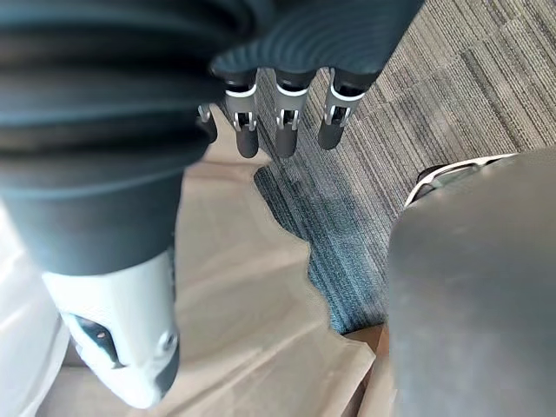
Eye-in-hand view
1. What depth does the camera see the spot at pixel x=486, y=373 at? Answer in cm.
Approx. 11.0 cm
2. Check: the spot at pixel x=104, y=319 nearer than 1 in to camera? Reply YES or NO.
NO
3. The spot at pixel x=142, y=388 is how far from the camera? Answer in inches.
Approx. 3.0 in
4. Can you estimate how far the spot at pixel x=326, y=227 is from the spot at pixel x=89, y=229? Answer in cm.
Approx. 59.5 cm
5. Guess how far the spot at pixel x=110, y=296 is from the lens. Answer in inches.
Approx. 2.4 in
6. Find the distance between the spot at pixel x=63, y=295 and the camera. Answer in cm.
Approx. 6.1 cm
